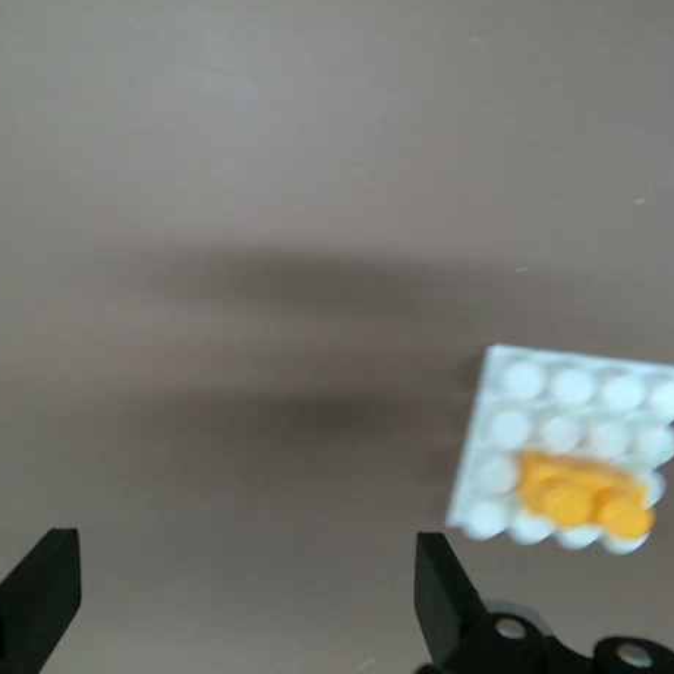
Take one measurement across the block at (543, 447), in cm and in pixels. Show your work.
True size ≈ 12.2 cm
Edges: (466, 438), (662, 462)
Size in pixels = √((662 - 466)² + (462 - 438)²) = 197 px
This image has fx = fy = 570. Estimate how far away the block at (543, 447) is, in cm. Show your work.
Depth = focal length · true size / size in pixels = 570 · 12.2 / 197 = 35.3 cm
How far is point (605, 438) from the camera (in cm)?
34.9
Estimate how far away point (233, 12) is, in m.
0.302
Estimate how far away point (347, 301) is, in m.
0.346
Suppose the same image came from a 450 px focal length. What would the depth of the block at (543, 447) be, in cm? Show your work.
Depth = focal length · true size / size in pixels = 450 · 12.2 / 197 = 27.9 cm
